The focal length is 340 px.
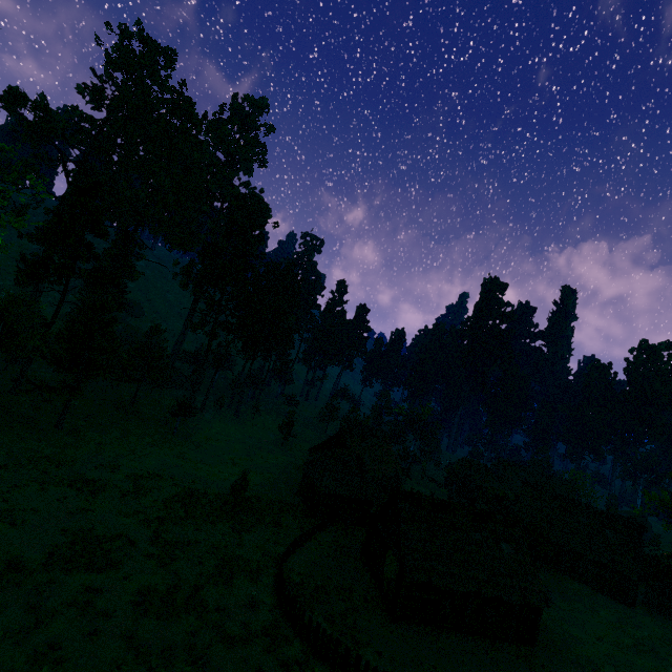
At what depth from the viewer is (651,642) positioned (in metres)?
28.2

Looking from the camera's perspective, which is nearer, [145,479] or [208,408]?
[145,479]

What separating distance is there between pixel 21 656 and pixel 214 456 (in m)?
28.7

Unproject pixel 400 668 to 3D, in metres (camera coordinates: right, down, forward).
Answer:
(3.88, 19.97, 20.19)

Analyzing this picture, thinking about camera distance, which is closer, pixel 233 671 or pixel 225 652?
pixel 233 671

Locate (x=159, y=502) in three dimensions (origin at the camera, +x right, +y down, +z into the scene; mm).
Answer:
(-14834, 13954, 28172)

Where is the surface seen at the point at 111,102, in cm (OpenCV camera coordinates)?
(-3292, -3431, 4934)

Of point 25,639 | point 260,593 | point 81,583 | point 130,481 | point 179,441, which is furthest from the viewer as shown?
point 179,441

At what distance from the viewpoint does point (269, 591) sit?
21188mm

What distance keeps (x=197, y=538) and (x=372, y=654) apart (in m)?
14.0

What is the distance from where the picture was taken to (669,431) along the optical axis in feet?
253

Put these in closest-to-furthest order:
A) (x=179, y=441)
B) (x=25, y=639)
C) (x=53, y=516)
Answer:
(x=25, y=639), (x=53, y=516), (x=179, y=441)

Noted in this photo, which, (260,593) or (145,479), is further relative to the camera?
(145,479)

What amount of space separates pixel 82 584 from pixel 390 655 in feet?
60.4

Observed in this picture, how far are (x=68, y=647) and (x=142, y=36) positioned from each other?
74017mm

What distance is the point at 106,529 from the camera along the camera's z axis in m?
23.0

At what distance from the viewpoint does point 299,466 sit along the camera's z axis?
1911 inches

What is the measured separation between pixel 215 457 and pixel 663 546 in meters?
85.3

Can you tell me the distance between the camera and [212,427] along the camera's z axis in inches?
2035

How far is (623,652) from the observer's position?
27062 millimetres

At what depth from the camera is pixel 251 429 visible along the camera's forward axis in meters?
60.1

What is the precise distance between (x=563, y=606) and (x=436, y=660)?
21241mm

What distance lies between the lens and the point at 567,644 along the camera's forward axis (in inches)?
1057
